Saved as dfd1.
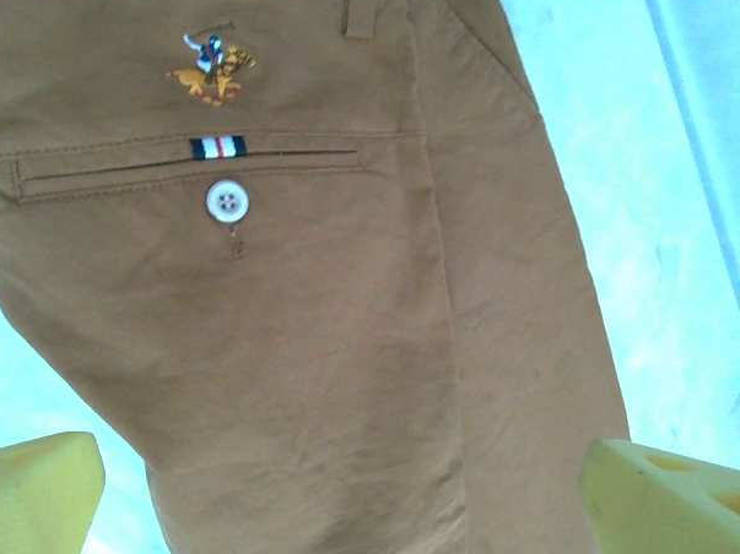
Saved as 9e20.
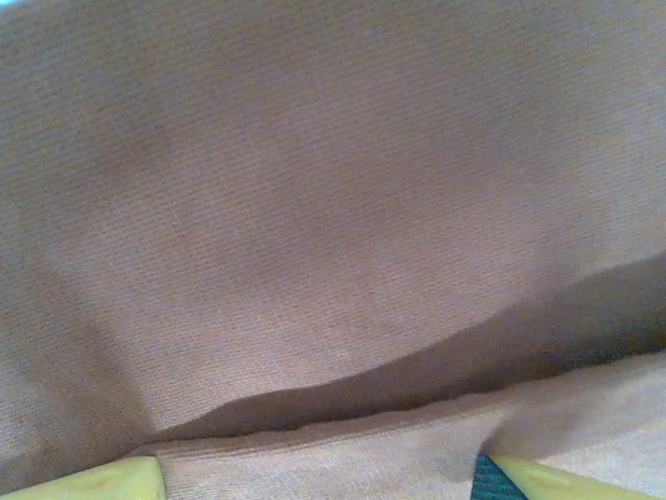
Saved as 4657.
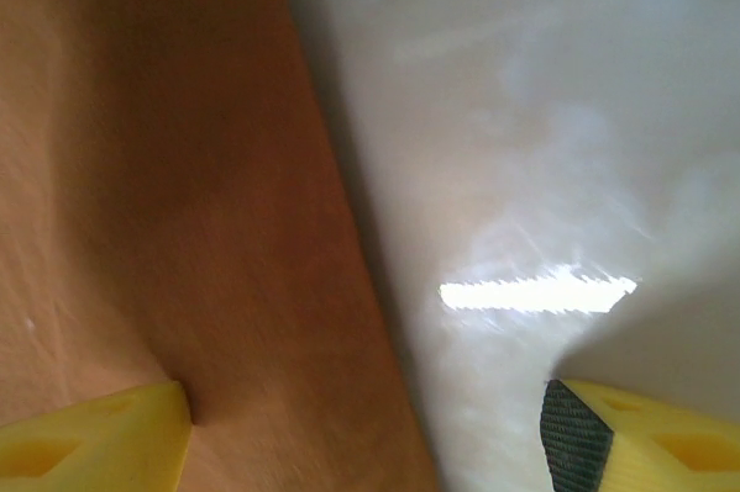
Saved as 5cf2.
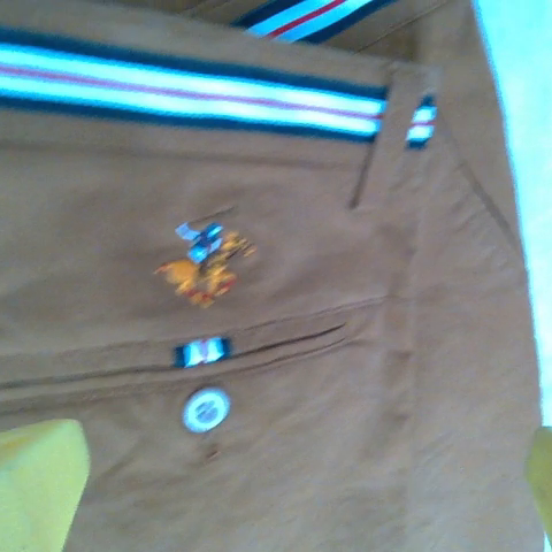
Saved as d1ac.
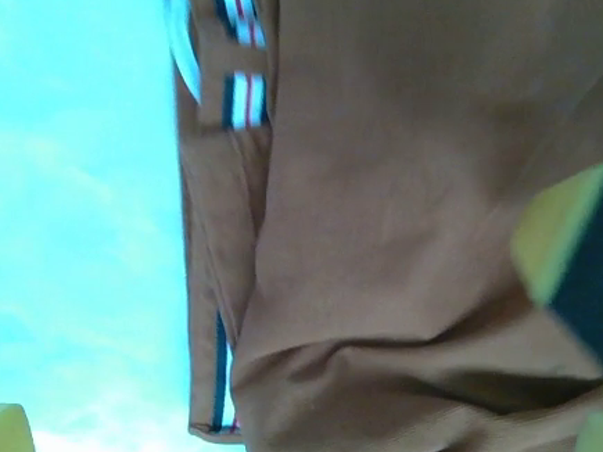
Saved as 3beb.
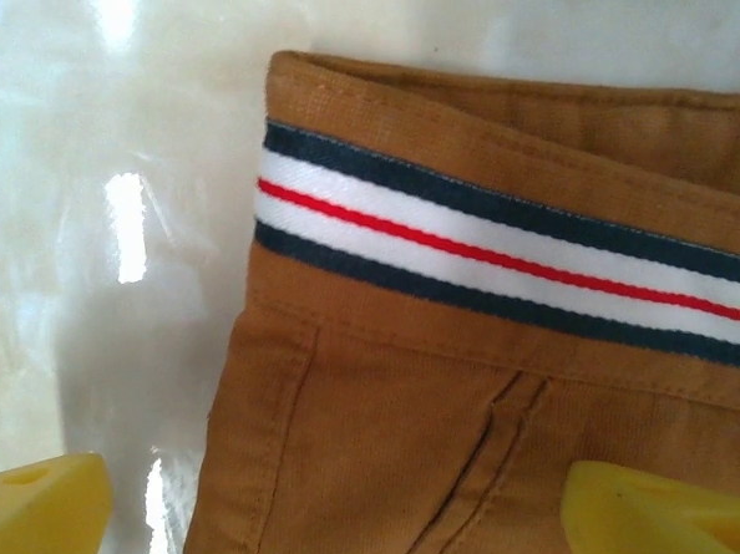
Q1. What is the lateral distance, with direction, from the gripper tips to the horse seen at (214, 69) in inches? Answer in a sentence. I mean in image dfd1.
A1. The side offset from the fingertips to the horse seen at (214, 69) works out to 1.9 inches left.

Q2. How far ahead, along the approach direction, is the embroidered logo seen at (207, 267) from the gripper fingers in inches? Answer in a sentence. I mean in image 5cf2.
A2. The along-axis distance from the fingertips to the embroidered logo seen at (207, 267) works out to 2.8 inches.

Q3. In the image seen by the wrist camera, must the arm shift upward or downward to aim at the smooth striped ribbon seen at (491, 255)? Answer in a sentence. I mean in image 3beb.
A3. In the camera picture, the vertical way to aim at the smooth striped ribbon seen at (491, 255) is up.

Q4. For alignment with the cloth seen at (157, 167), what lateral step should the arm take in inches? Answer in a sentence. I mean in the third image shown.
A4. The side-to-side move that centers the gripper on the cloth seen at (157, 167) is 1.6 inches left.

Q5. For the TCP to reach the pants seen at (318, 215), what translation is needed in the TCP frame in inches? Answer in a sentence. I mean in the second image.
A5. For the jaws to reach the pants seen at (318, 215), they need to travel 0.0 inches left, 2.0 inches up and 0.1 inches forward.

